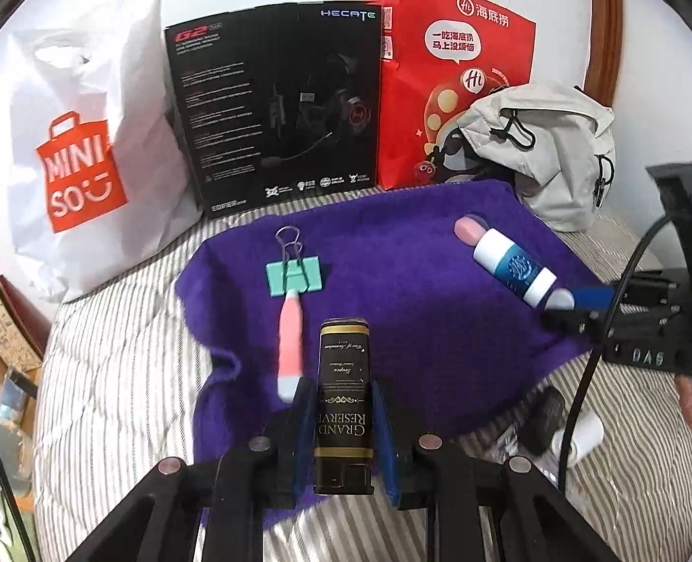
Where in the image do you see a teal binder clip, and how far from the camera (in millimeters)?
(294, 277), 234 millimeters

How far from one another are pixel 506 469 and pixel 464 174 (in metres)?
0.389

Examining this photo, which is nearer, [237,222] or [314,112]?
[314,112]

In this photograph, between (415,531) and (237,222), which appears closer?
(415,531)

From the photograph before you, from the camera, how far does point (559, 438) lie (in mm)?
140

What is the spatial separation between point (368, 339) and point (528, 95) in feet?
1.022

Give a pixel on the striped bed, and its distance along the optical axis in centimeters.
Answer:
[119,371], 19.1 centimeters

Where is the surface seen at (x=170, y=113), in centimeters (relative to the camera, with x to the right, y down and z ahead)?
(-16.9, -16.9, 22.2)

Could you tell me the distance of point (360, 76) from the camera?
260 mm

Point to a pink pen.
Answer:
(290,342)

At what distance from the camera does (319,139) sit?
300 mm

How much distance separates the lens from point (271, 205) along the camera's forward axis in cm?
34.0

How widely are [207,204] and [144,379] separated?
0.668ft

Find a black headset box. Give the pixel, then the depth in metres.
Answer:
[280,114], 0.266 metres

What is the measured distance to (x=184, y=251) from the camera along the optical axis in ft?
0.951

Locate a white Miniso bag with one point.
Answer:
[80,158]

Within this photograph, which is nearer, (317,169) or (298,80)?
(298,80)

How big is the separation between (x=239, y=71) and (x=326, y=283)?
0.222 metres

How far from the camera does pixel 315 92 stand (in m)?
0.261

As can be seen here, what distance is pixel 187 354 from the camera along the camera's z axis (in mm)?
206

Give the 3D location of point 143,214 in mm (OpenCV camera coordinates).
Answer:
(-196, -69, 238)

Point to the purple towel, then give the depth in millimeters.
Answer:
(411,274), 254 millimeters

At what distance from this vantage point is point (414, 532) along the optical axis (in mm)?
122
